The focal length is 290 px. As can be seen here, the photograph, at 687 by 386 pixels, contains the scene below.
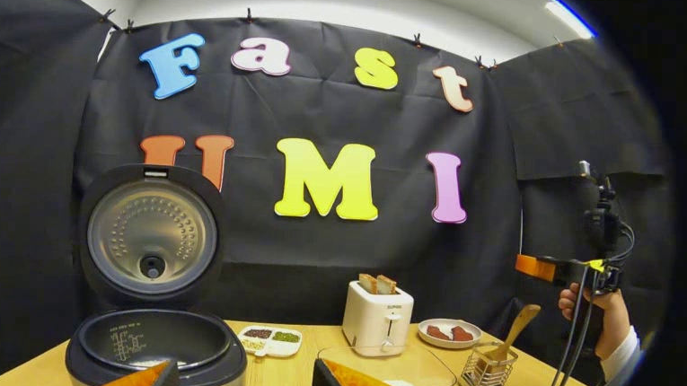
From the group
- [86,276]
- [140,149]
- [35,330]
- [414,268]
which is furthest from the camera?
[414,268]

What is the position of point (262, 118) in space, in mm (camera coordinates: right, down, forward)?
(-266, -303, 954)

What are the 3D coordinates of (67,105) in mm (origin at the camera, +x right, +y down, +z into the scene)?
(-890, -423, 608)

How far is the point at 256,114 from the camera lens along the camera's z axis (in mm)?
952

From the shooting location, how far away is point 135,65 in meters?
0.841

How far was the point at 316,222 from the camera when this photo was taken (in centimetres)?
92.7

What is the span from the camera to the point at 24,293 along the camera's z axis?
371 millimetres

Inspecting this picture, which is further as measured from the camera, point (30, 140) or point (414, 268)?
point (414, 268)

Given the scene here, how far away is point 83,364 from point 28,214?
2.402 ft

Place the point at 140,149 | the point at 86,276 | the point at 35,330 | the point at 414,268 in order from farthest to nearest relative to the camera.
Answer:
the point at 414,268, the point at 140,149, the point at 35,330, the point at 86,276

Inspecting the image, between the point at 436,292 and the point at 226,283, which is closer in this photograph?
the point at 226,283

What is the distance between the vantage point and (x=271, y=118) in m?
0.964

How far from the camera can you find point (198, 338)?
12.24 inches

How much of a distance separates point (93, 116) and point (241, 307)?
95.6 centimetres

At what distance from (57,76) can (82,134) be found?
0.292 metres

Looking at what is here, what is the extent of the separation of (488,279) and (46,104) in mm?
1823

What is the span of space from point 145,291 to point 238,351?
0.613 feet

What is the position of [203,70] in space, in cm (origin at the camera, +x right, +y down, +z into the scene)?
(-48.5, -56.7, 92.5)

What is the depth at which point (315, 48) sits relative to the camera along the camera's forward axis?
108.4 centimetres

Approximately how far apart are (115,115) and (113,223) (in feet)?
2.544

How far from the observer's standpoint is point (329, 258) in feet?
2.969

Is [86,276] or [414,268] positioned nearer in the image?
[86,276]

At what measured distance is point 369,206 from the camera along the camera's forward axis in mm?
995
